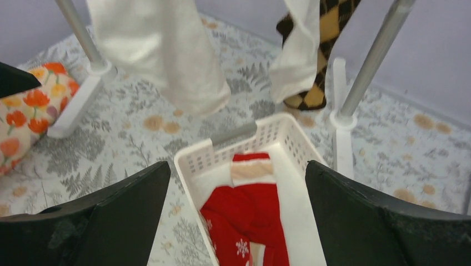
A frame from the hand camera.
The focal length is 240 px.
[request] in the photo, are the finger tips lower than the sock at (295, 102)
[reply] Yes.
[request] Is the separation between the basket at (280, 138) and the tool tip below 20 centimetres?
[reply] no
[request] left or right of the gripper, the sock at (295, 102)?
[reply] The side of the gripper that the sock at (295, 102) is on is the right.
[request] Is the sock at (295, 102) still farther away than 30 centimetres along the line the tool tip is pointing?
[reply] no
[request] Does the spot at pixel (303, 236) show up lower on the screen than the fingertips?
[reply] Yes.
